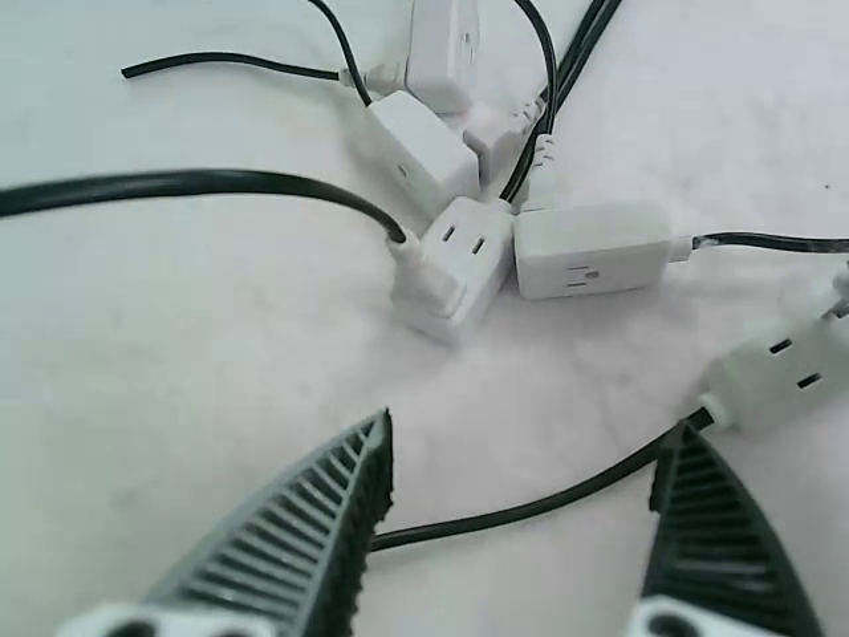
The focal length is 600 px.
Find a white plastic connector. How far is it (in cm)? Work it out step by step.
Pixel: (467, 244)
Edges: (420, 330), (499, 201)
Span in the image = sqrt((499 - 420)^2 + (330 - 201)^2) = 151 px
True span: about 5.7 cm
Depth = focal length * true span / span in the image = 600 * 5.7 / 151 = 22.6 cm
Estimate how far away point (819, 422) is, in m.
0.18
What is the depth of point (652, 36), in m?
0.26
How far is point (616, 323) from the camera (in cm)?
20.5
